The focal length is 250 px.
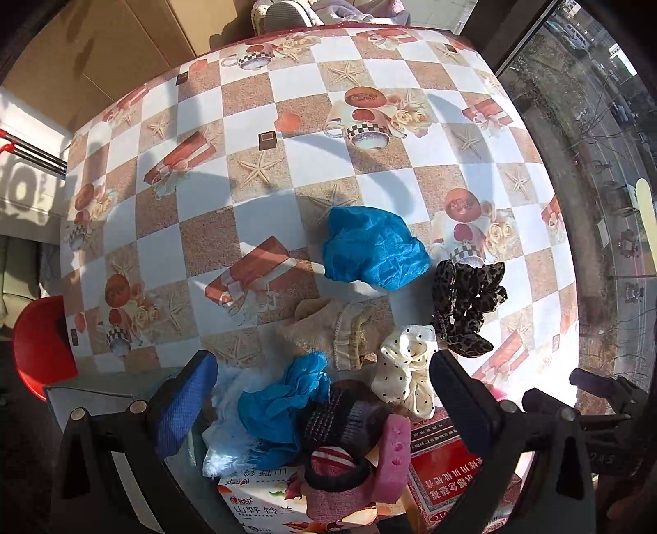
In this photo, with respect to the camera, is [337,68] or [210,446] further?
[337,68]

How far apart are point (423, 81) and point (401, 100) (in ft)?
0.203

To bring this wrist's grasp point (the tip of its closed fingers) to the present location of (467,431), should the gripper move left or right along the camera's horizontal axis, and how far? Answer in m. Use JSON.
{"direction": "right", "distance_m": 0.051}

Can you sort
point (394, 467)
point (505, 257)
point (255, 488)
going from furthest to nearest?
point (505, 257) → point (255, 488) → point (394, 467)

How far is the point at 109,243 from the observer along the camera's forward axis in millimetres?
239

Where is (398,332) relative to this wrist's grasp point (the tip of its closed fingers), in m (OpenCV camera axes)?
(0.061, 0.007, 0.062)

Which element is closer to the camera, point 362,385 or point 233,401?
point 233,401

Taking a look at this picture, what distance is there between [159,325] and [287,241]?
0.173 meters

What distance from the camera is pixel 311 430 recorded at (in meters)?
0.192

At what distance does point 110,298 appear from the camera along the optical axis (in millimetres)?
238

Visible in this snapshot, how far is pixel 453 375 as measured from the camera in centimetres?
8.2

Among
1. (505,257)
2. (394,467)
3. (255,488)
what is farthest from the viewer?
(505,257)

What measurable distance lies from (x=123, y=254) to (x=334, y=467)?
1.059 feet

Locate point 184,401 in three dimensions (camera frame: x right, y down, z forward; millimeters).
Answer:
(-51, 45, 76)

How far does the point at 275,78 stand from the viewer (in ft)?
0.806

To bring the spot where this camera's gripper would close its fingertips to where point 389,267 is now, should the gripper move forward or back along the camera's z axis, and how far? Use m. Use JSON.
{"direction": "forward", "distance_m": 0.042}

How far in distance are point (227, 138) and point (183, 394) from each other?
0.273 m

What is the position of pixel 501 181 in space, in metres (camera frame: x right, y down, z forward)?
(0.232, -0.128, 0.247)

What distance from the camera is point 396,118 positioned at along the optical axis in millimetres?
248

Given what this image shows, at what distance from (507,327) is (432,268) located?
0.131 metres

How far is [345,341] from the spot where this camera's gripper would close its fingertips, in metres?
0.066

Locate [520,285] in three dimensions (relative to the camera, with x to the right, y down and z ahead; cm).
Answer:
(24.7, 0.6, 24.3)

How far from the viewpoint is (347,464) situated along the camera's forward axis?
161 millimetres

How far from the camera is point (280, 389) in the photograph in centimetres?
17.2

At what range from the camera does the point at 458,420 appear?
7.4 centimetres

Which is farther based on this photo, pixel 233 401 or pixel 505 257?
pixel 505 257

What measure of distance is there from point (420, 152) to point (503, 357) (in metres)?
0.265
